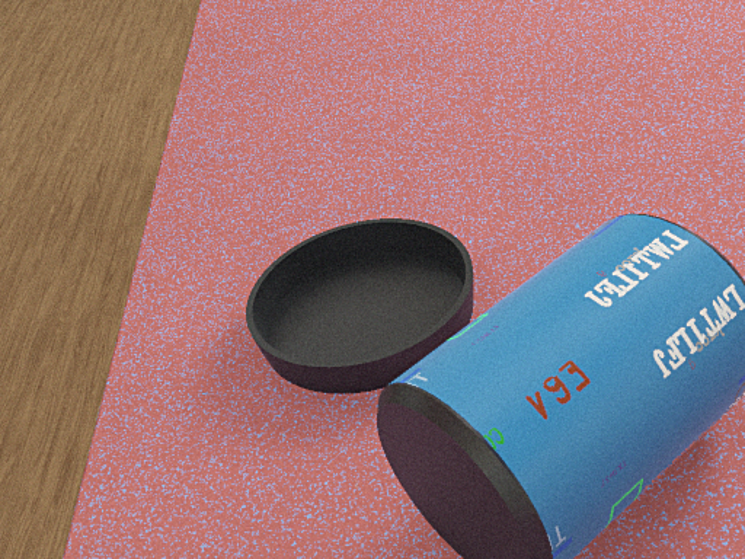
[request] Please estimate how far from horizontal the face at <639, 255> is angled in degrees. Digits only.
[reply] 6
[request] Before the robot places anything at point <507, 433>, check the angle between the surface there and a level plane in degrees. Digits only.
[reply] 32
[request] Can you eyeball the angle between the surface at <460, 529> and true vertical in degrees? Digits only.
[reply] 0
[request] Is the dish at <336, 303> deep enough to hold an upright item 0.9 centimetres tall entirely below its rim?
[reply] Yes.
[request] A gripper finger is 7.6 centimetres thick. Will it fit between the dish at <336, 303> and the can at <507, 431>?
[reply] No.
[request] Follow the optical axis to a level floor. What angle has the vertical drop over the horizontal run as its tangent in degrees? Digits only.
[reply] 36
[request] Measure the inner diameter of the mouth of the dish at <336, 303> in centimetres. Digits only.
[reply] 9.4
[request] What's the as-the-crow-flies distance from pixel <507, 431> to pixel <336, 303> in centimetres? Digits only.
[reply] 18.2
